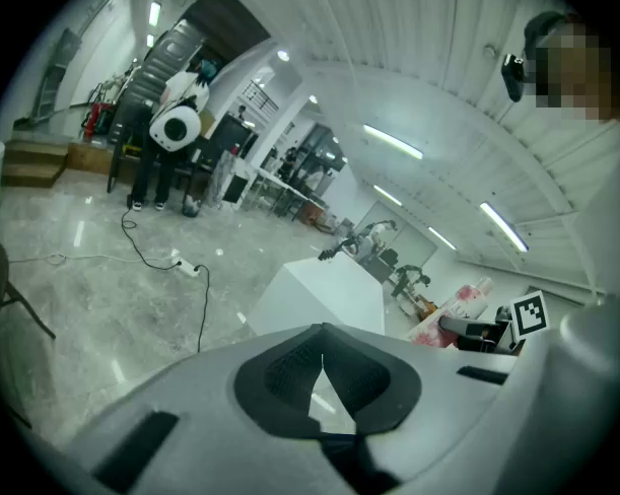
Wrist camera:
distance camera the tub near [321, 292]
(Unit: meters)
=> 0.862 m
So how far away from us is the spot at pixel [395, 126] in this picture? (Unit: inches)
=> 82.8 in
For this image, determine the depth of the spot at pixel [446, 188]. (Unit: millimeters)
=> 2471 mm
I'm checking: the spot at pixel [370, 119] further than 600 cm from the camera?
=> no
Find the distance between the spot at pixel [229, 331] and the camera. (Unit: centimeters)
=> 87.9 cm
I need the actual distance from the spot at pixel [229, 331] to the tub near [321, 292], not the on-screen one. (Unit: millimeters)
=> 664 mm
